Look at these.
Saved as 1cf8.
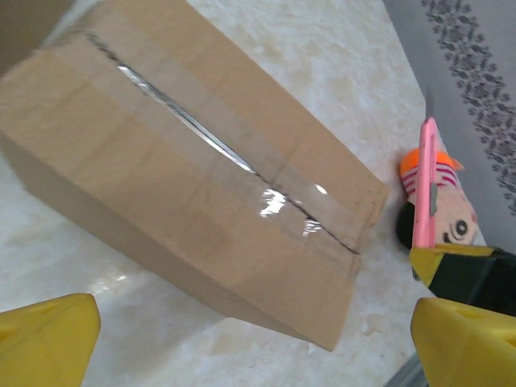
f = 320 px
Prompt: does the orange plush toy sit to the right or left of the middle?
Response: right

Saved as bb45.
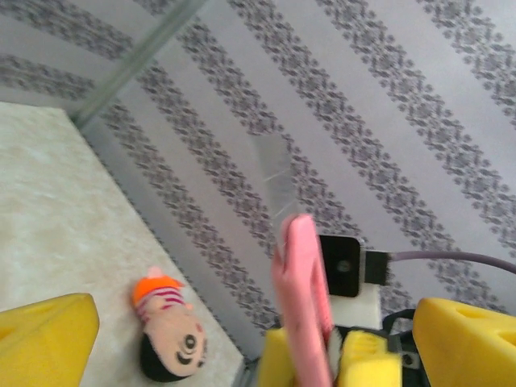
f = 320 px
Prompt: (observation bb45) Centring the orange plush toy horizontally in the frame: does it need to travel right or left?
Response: right

